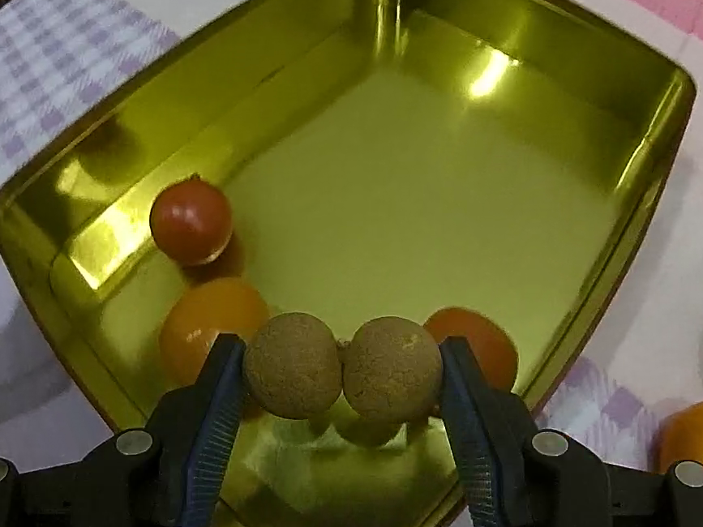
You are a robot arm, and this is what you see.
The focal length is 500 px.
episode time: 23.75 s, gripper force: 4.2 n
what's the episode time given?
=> 23.75 s
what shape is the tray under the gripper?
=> it's a shallow rectangle with rounded corners and raised sides.
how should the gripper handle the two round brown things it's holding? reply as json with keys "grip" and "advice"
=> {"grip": "gentle", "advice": "squeeze just enough to hold both, since they're side by side and one could slip out, and lower them before letting go"}
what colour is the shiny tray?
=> gold, a bit greenish
